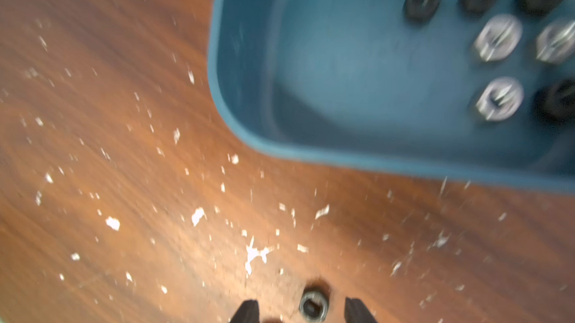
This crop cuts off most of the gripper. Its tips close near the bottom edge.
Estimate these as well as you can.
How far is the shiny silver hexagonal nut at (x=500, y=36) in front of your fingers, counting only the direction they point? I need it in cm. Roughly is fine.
Roughly 12 centimeters
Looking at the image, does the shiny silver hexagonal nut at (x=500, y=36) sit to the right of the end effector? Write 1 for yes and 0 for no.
1
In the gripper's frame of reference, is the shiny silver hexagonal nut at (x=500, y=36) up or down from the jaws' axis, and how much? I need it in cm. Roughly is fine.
Up by 11 centimeters
